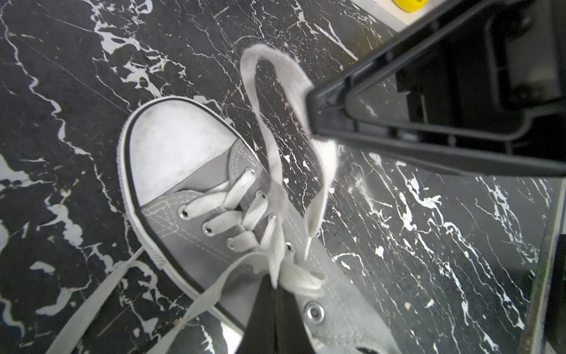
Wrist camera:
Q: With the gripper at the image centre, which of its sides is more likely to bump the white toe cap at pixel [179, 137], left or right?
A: left
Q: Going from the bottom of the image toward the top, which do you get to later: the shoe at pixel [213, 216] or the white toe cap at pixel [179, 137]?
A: the white toe cap
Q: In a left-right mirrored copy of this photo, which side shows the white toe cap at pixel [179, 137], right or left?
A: right
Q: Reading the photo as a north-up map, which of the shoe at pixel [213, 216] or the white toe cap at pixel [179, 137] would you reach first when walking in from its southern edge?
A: the shoe
